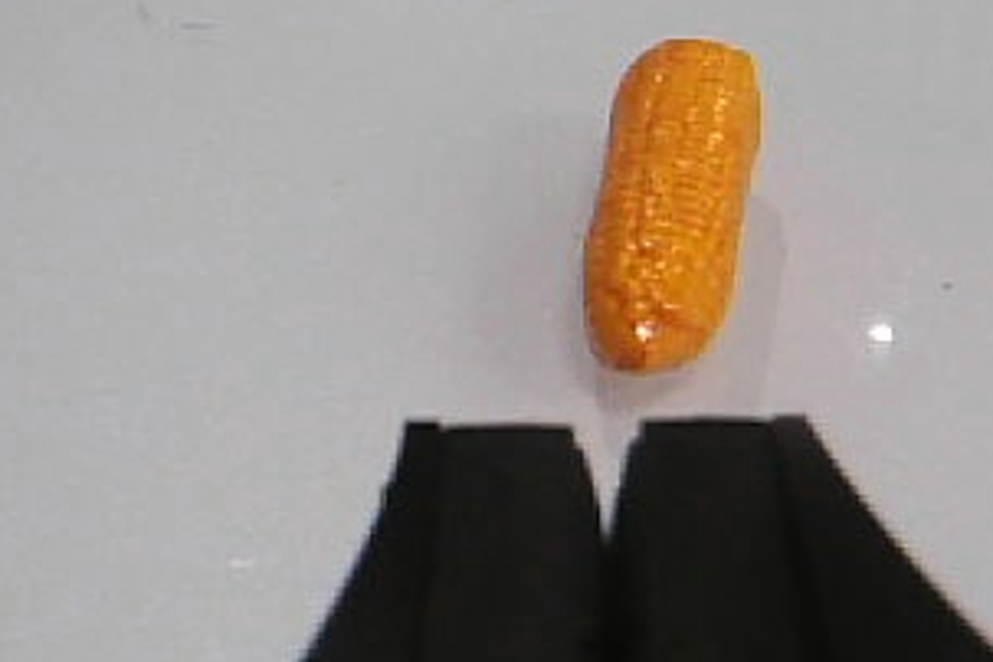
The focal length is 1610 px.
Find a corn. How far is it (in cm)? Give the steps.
Pixel: (683, 126)
Opposite edges: (599, 194), (742, 217)
Span in pixels = sqrt((742 - 599)**2 + (217 - 194)**2) = 145 px
True span ~ 3.7 cm
Distance from the camera = focal length * true span / span in pixels = 1610 * 3.7 / 145 = 41.1 cm
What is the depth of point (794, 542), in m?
0.10
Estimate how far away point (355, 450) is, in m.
0.38
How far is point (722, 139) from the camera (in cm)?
44.0
